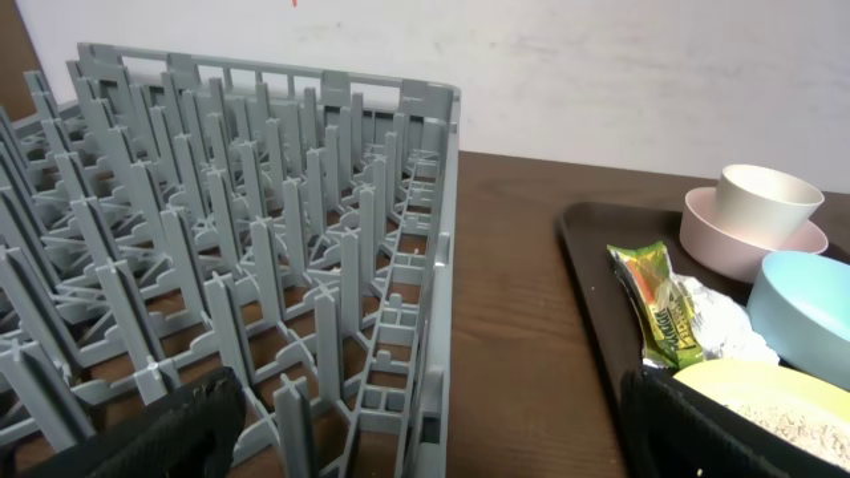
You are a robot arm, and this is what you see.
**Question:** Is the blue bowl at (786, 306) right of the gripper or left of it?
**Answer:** Right, that's it.

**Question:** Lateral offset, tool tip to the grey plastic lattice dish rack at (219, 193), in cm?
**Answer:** 14.4 cm to the left, approximately.

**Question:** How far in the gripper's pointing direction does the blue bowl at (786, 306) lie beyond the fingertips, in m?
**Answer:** 0.174 m more.

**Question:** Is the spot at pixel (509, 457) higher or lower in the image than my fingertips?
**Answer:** In the image, the spot at pixel (509, 457) appears lower than the fingertips.

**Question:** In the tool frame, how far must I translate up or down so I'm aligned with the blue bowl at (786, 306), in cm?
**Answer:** The gripper should go 9.9 cm down.

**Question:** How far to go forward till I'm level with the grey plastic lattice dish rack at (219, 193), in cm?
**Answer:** Estimated 20.9 cm.

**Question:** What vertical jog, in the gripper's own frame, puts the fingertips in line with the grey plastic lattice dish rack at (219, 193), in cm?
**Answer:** Go 3.0 cm down.

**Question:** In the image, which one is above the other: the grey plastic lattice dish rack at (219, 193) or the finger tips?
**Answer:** The grey plastic lattice dish rack at (219, 193) appears above the finger tips in the image.

